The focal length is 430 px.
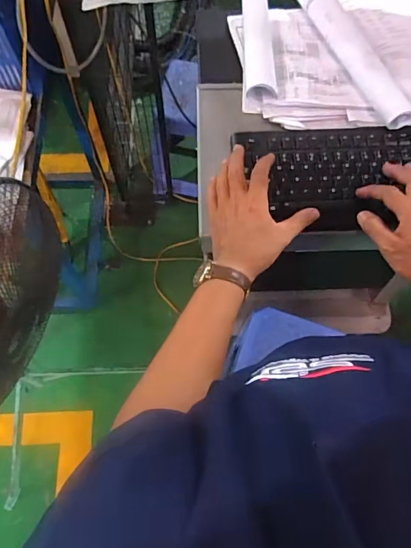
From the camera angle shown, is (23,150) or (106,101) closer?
(23,150)

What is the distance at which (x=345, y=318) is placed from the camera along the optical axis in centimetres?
155.5

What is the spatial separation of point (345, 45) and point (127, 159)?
1.14 metres

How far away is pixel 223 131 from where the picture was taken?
2.083 ft

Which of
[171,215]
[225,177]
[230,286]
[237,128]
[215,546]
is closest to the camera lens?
[215,546]

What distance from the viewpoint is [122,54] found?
1234mm

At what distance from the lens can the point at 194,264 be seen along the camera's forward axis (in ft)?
5.76

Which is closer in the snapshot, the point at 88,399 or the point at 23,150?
the point at 23,150

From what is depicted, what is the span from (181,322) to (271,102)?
0.36 m

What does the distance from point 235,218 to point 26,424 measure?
52.08 inches

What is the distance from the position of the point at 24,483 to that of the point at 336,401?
161.0cm

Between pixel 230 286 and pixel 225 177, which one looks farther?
pixel 225 177

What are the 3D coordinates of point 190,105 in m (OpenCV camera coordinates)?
(-0.050, -0.582, 1.527)

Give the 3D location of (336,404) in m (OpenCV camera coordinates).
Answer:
(0.055, 0.055, 0.175)

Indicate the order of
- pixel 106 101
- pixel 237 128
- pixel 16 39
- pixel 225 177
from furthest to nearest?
1. pixel 106 101
2. pixel 16 39
3. pixel 237 128
4. pixel 225 177

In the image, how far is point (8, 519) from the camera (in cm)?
139.5

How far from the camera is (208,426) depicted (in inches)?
7.08

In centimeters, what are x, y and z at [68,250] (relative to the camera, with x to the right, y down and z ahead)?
(-54.9, -8.6, 173.2)

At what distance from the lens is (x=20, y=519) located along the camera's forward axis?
140.2 cm

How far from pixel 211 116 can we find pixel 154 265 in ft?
3.63

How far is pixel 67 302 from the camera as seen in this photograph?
1602 mm

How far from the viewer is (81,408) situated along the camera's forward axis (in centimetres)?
155.2

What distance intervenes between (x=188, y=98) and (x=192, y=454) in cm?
153.0
